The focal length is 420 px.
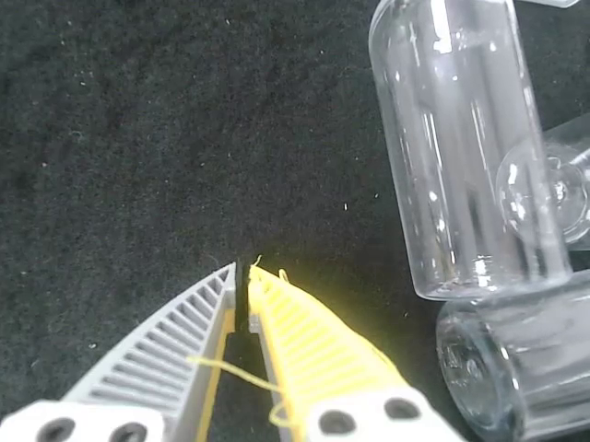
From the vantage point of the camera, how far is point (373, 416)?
69 millimetres

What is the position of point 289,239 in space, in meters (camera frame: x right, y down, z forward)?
(0.001, 0.008, 0.143)

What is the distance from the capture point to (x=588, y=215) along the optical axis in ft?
0.461

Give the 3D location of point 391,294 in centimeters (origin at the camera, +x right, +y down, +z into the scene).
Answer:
(3.6, 2.7, 14.2)

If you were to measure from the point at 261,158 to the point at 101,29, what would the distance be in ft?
0.237

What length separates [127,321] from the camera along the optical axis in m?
0.137

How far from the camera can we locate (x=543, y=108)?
0.152 m

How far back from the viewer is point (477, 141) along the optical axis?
0.386 feet

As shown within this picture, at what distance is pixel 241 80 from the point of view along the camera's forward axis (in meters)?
0.148

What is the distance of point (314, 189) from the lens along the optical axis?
0.145 metres

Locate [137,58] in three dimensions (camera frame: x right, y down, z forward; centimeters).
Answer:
(-5.2, -5.5, 14.7)

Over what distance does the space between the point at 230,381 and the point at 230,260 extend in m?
0.040

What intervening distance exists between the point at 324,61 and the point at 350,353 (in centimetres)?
10.5

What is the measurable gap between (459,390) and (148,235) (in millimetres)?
111

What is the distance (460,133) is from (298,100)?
0.185 ft

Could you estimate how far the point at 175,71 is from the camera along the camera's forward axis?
0.483ft

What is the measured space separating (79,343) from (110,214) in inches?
1.67

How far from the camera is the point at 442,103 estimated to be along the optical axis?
4.81 inches
